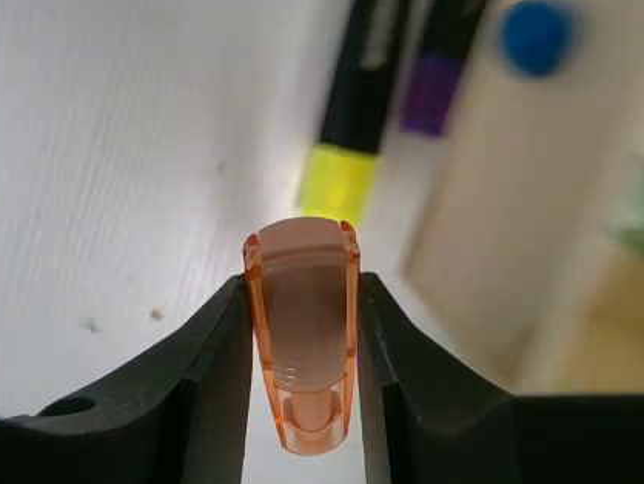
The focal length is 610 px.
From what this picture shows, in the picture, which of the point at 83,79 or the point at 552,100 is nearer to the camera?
the point at 552,100

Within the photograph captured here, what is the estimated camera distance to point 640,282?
20.7 cm

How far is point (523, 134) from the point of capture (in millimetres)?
143

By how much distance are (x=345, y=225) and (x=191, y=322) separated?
0.141 ft

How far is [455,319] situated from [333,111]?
117 millimetres

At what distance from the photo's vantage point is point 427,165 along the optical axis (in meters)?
0.273

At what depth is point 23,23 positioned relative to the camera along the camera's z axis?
8.66 inches

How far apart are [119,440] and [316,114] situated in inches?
8.34

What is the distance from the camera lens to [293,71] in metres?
0.247

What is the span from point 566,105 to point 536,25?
2.2cm

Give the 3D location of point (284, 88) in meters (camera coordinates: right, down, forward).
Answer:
(-0.015, -0.063, 0.248)

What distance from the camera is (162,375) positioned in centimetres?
9.0

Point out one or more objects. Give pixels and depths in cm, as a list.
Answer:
- orange translucent highlighter (302, 330): 14.2 cm

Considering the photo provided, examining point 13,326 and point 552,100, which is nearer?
point 552,100

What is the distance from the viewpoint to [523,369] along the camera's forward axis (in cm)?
12.9

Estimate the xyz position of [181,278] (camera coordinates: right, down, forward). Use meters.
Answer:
(-0.061, 0.015, 0.265)

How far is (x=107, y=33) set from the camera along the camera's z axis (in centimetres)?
22.7

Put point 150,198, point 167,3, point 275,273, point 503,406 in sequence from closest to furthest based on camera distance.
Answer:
1. point 503,406
2. point 275,273
3. point 167,3
4. point 150,198
